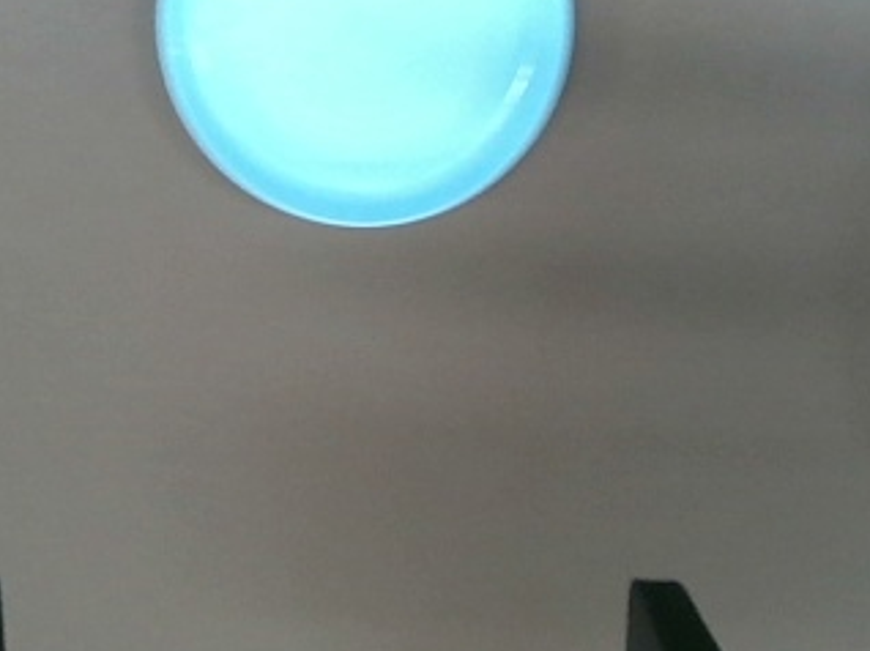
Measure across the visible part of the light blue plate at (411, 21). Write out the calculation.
Real size ≈ 18.9 cm
Edges: (158, 5), (571, 32)
Apparent size = √((571 − 158)² + (32 − 5)²) = 414 px
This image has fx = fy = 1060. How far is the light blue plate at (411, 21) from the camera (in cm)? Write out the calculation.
Depth = focal length × real size / apparent size = 1060 × 18.9 / 414 = 48.4 cm
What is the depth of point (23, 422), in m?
0.542
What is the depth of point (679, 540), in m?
0.573
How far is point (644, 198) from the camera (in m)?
0.525
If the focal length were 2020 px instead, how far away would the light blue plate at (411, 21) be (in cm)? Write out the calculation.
Depth = focal length × real size / apparent size = 2020 × 18.9 / 414 = 92.2 cm
